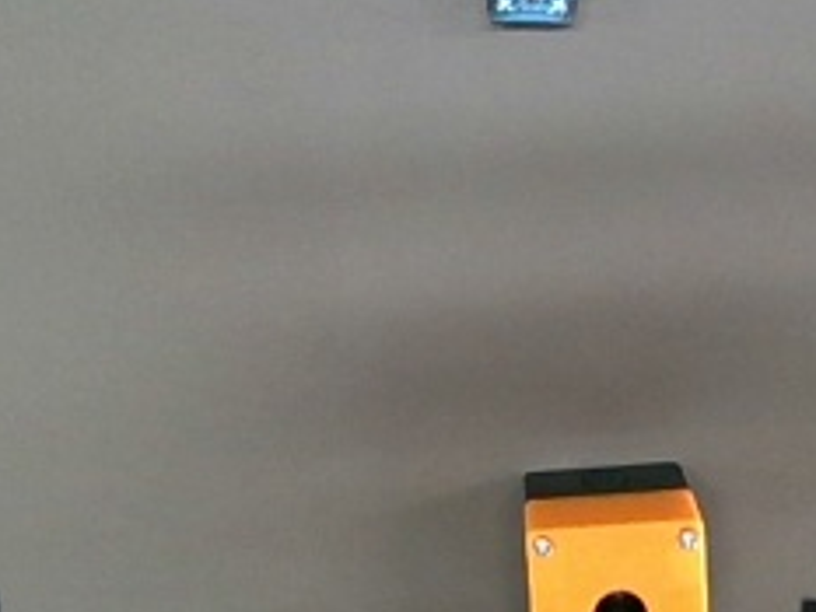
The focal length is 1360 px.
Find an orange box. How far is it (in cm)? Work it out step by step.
Location: (621, 585)
Opposite edges: (530, 599), (708, 586)
Apparent size = sqrt((708 - 530)**2 + (599 - 586)**2) = 178 px
Real size ~ 7.2 cm
Distance = focal length * real size / apparent size = 1360 * 7.2 / 178 = 55.0 cm
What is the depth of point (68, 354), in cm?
59.6
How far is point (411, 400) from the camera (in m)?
0.60
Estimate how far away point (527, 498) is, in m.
0.59
